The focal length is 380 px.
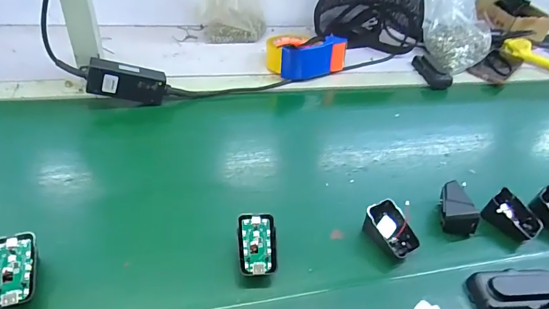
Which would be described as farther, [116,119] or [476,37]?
[476,37]

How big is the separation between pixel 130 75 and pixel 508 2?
3.267 feet

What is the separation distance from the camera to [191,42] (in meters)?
0.84

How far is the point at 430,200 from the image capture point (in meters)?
0.55

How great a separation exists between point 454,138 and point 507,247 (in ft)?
0.73

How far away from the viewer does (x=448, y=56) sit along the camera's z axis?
0.85 meters

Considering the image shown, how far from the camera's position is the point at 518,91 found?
92.7 centimetres

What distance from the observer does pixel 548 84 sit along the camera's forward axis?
92.9cm

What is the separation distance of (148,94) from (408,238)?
454 mm

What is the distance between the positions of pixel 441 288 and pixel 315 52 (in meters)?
0.48

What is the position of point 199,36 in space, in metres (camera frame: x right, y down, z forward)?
(-0.171, -0.271, 0.871)

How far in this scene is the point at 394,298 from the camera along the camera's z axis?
430 millimetres

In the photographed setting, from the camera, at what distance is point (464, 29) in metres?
0.89

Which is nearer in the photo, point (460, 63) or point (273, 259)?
point (273, 259)

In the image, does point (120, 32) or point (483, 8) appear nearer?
point (120, 32)

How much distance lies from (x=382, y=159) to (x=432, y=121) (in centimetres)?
20.2

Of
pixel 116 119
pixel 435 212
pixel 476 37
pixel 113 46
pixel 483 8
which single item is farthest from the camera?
pixel 483 8

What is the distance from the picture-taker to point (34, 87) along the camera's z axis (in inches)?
25.24

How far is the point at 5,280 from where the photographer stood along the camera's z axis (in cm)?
37.4

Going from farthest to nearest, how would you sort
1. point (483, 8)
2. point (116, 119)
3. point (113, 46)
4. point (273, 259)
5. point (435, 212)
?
point (483, 8) > point (113, 46) > point (116, 119) > point (435, 212) > point (273, 259)

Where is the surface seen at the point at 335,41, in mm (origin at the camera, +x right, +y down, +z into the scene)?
(121, -223, 751)

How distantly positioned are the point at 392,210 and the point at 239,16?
540mm

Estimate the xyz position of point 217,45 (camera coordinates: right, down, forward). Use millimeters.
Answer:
(-126, -243, 845)
